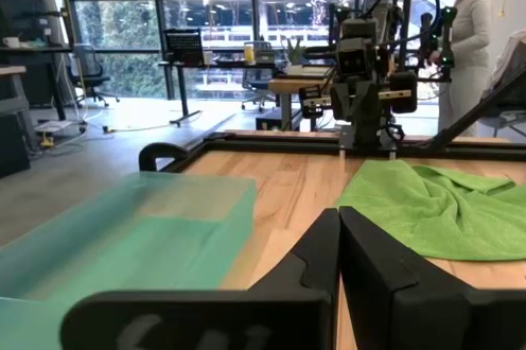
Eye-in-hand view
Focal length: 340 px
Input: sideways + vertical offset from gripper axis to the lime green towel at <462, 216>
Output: Shift 0.21 m to the right and 0.18 m down.
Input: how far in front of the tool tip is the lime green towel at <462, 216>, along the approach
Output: Roughly 0.32 m.
